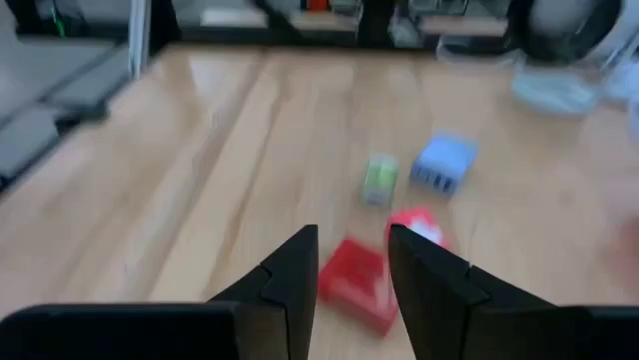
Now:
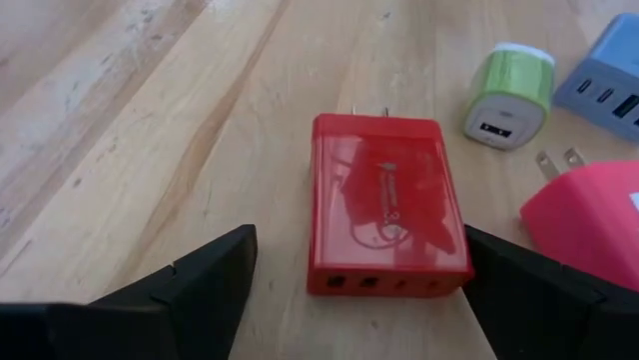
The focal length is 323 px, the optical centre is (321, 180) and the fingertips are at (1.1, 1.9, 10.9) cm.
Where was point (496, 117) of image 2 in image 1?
[373, 196]
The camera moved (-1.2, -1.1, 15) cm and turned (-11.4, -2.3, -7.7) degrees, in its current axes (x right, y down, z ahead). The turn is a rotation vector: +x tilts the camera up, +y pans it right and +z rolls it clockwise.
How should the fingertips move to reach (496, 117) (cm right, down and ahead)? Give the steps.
Same point in image 1: (373, 196)
Lens distortion: small
Without the rotation = (373, 196) rotated by (11.4, 2.3, 7.7) degrees = (389, 139)
Disparity in x = 389 - 496 = -107 px
Pixels from centre = 389 - 321 = 68 px
Depth = (focal length * move right - pixels from centre * move ahead) / disparity = (323 * (-1.2) - 68 * 15) / (-107) = (-387.6 - 1020) / (-107) = -1407.6 / (-107) = 13.2 cm
Right of the camera = (x - centre x) * depth / focal length = (496 - 321) * 13.2 / 323 = 7.2 cm
Down from the camera = (y - centre y) * depth / focal length = (117 - 180) * 13.2 / 323 = -2.6 cm
Offset = (right, down, depth) - fingertips = (7.2, -2.6, 13.2) - (1.1, 1.9, 10.9) = (6.1, -4.5, 2.3) cm
Between the fingers? no
